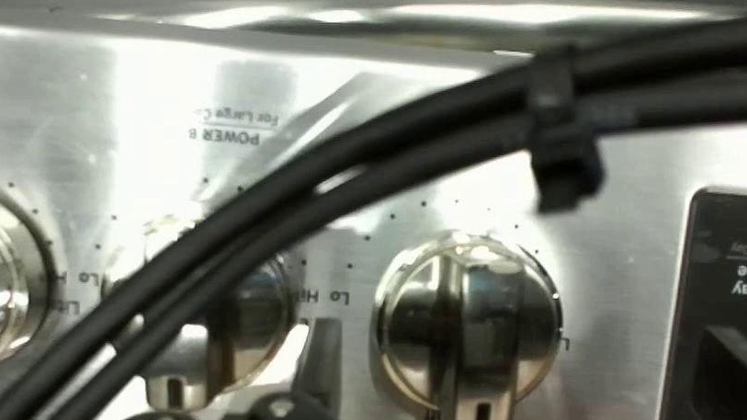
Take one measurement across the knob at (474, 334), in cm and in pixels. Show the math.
Real size ≈ 5.2 cm
Endpoints: (377, 289), (550, 369)
Apparent size = √((550 - 377)² + (369 - 289)²) = 191 px
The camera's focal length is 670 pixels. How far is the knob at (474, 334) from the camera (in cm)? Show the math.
Distance = focal length · real size / apparent size = 670 · 5.2 / 191 = 18.2 cm
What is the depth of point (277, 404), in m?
0.117
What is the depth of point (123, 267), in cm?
18.2
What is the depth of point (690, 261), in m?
0.195
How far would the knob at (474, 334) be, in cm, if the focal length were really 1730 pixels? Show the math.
Distance = focal length · real size / apparent size = 1730 · 5.2 / 191 = 47.1 cm
